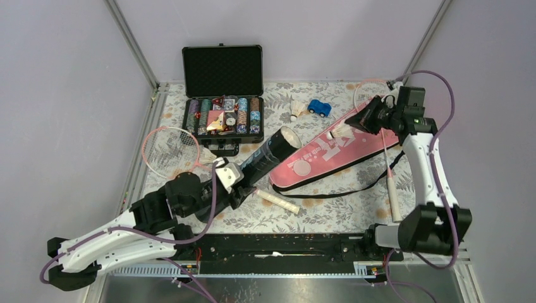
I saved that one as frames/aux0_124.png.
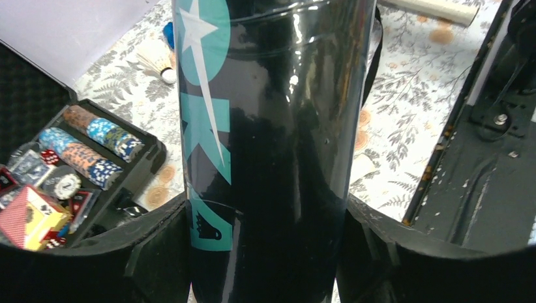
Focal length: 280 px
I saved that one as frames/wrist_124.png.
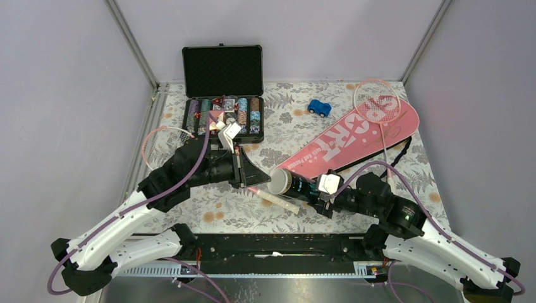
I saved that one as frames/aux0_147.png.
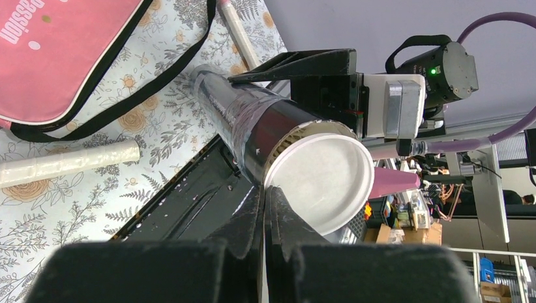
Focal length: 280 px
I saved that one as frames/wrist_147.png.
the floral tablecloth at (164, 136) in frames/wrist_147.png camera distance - 45 cm.
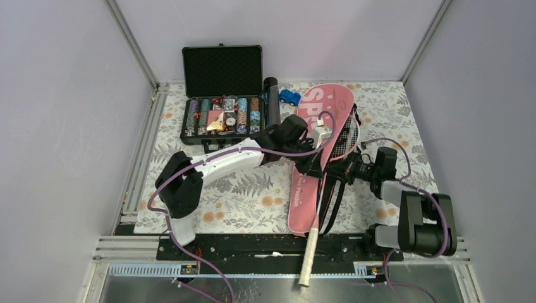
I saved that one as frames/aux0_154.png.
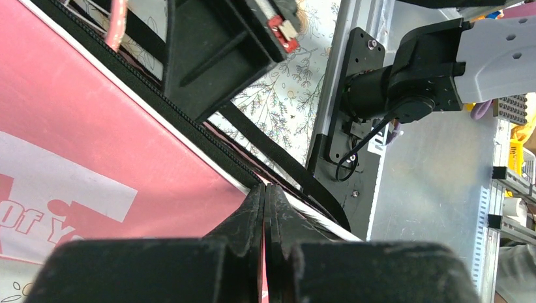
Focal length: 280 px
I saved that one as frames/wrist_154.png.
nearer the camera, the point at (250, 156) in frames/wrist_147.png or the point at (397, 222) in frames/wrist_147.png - The point at (250, 156) in frames/wrist_147.png.
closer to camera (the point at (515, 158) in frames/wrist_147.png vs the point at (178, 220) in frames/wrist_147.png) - The point at (178, 220) in frames/wrist_147.png.
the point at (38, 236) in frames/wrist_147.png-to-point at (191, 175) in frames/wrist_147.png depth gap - 16 cm.
